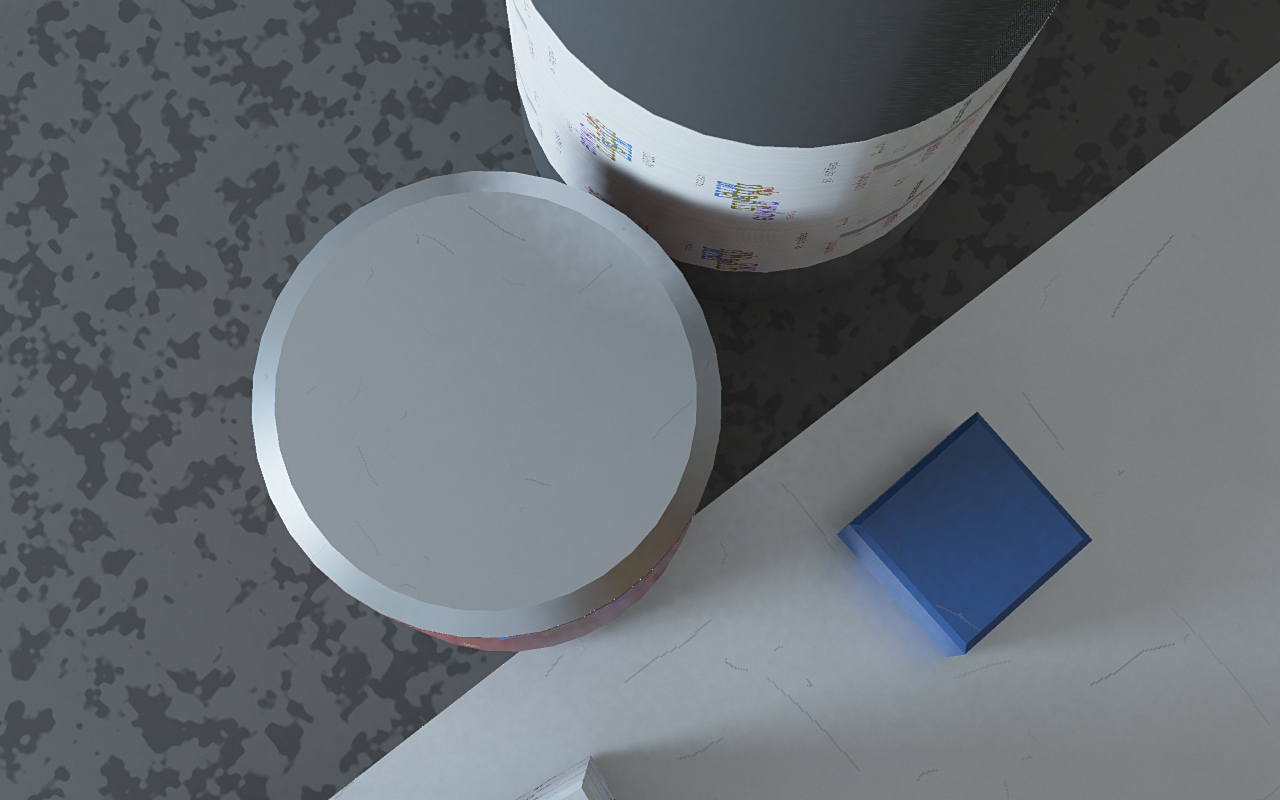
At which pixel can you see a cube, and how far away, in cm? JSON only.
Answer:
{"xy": [964, 537], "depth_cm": 52.2}

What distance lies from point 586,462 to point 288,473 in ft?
0.152

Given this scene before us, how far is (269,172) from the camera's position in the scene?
56.1 cm

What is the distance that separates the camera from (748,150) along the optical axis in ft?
1.340

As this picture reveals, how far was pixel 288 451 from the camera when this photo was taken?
44.4 cm

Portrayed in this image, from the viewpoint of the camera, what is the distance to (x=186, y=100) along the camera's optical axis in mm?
562

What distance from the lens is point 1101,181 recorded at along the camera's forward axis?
562mm

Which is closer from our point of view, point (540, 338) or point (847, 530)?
point (540, 338)

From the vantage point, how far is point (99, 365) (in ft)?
1.824

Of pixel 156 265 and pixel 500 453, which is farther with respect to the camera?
pixel 156 265

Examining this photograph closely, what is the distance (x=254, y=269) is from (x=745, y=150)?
175 mm

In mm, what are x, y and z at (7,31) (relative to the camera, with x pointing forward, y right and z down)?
(563, -125, -73)

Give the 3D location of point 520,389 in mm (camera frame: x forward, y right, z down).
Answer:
(446, -19, -2)

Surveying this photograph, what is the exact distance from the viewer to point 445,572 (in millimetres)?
442

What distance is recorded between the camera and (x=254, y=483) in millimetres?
554

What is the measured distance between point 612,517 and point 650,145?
59 mm

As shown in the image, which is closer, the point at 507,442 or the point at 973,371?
the point at 507,442

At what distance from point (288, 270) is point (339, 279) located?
0.114 m
